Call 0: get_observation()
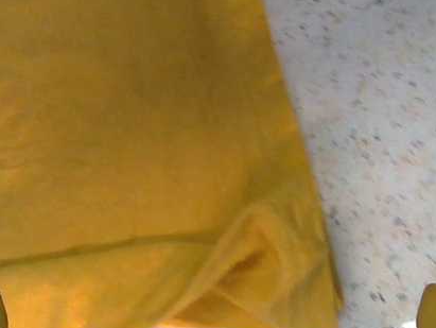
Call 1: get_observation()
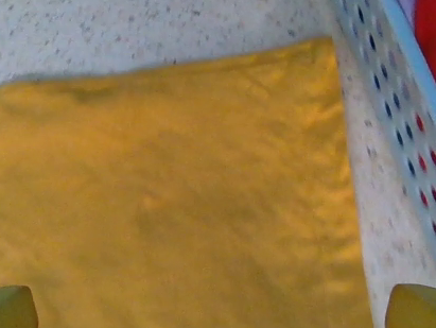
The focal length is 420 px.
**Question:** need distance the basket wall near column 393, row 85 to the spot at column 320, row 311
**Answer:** 11.3 centimeters.

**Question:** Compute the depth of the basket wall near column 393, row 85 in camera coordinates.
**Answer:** 17.9 centimeters.

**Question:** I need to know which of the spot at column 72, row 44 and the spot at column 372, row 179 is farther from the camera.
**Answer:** The spot at column 72, row 44.

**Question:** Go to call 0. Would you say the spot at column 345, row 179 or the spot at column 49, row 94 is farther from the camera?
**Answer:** The spot at column 49, row 94.

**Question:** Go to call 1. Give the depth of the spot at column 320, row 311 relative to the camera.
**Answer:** 20.8 centimeters.

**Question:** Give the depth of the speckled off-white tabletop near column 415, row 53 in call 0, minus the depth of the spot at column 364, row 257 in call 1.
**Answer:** -3.1 centimeters.

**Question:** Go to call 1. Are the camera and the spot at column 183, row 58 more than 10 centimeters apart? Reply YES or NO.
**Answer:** YES.

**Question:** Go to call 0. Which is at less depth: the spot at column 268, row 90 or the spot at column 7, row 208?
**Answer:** The spot at column 268, row 90.

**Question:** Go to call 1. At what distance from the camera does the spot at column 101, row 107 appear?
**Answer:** 24.1 centimeters.

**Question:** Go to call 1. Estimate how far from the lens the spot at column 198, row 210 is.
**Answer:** 22.6 centimeters.

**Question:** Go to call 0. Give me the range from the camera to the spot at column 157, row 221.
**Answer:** 20.8 centimeters.

